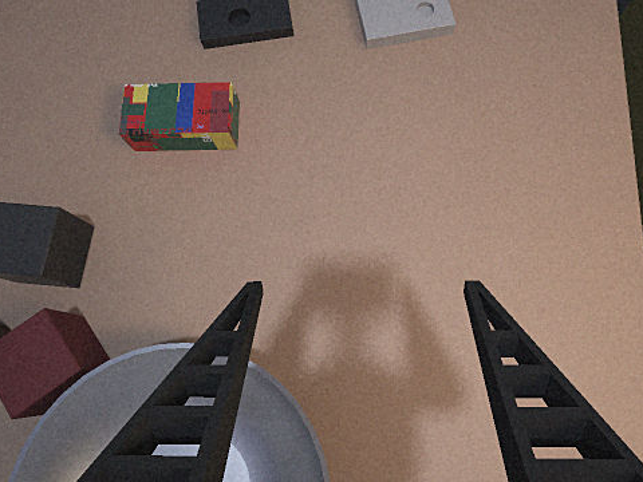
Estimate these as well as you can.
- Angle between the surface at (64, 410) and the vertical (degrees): 20°
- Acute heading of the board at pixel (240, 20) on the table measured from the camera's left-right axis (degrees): 9°
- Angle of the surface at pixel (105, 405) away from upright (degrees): 40°
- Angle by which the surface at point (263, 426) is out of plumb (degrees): 56°
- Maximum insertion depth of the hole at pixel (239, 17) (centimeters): 0.7 centimeters
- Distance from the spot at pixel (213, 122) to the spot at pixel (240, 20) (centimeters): 10.9 centimeters
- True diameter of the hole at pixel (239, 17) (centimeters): 1.8 centimeters
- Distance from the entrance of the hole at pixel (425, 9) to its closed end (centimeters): 0.4 centimeters
